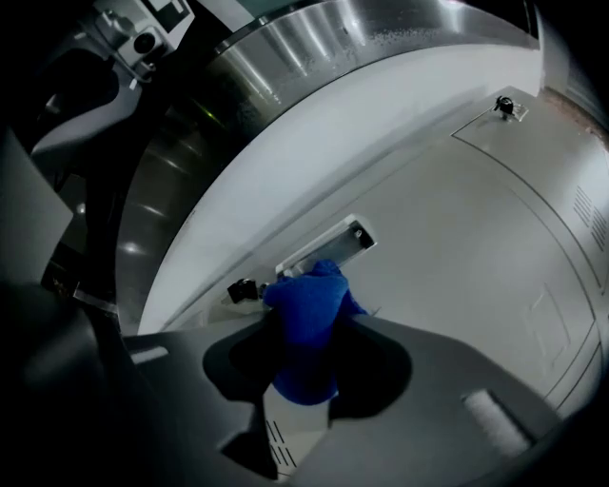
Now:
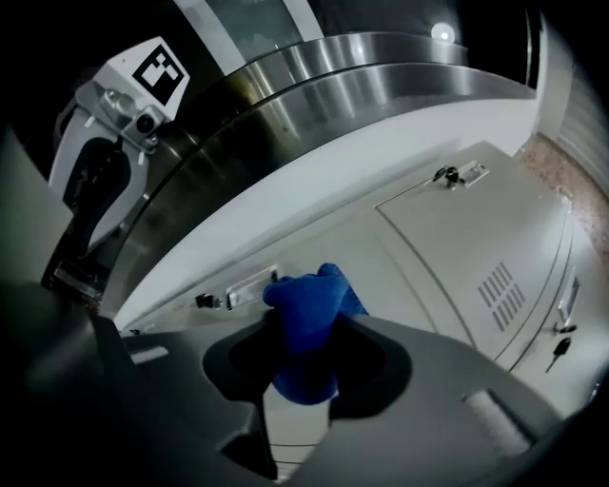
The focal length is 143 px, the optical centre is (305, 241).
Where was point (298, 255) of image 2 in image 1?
[383, 194]
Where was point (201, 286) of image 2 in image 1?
[233, 273]
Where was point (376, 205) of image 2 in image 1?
[452, 133]
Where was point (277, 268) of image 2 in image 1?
[356, 217]
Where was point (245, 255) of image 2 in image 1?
[290, 222]
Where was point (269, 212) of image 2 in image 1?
[320, 154]
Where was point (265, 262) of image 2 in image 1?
[330, 215]
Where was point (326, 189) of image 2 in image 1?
[385, 125]
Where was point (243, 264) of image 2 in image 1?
[293, 228]
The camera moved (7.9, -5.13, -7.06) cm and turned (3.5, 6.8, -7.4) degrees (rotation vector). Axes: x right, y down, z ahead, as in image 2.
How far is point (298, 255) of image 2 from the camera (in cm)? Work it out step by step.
Match in image 1: (383, 194)
Lens distortion: too large to triangulate
Depth ≈ 21.4 cm
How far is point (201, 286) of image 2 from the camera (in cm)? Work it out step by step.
Match in image 1: (233, 273)
Lens distortion: too large to triangulate
Depth ≈ 26.4 cm
